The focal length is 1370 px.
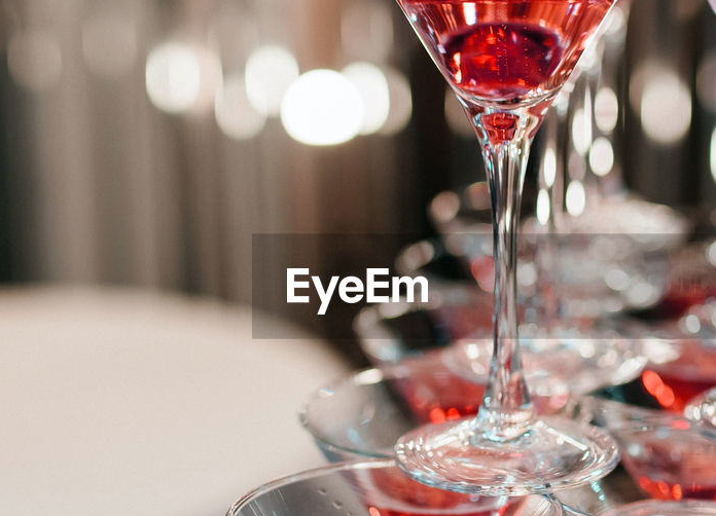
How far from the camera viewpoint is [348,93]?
3140mm

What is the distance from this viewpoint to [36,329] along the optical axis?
7.99 feet

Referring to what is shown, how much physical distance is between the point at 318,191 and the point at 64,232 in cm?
60

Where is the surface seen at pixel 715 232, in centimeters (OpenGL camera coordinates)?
(37, 3, -140)

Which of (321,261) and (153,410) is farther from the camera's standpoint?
(321,261)

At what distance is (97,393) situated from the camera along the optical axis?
86.2 inches

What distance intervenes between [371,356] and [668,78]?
2104 mm

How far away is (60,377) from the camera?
227cm

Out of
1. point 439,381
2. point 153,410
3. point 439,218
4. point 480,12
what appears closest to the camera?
point 480,12

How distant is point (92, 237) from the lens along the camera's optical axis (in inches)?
127

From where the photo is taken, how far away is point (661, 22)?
276 centimetres

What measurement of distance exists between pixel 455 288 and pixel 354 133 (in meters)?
2.25

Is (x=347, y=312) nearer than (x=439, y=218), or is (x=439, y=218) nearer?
(x=439, y=218)

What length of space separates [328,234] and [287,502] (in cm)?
257

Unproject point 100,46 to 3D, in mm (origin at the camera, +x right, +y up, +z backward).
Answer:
(-592, 487, -3210)

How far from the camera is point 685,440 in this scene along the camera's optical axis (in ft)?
2.08

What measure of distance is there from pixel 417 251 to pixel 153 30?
7.60ft

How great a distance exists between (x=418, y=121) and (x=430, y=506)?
8.12 feet

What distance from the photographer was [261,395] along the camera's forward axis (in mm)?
2067

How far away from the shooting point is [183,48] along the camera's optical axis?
320 cm

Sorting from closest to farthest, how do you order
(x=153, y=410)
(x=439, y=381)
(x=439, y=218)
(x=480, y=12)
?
(x=480, y=12)
(x=439, y=381)
(x=439, y=218)
(x=153, y=410)

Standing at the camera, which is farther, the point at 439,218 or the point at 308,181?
the point at 308,181

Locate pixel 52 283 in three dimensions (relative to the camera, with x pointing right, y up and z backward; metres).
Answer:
(-0.71, -0.06, -3.26)
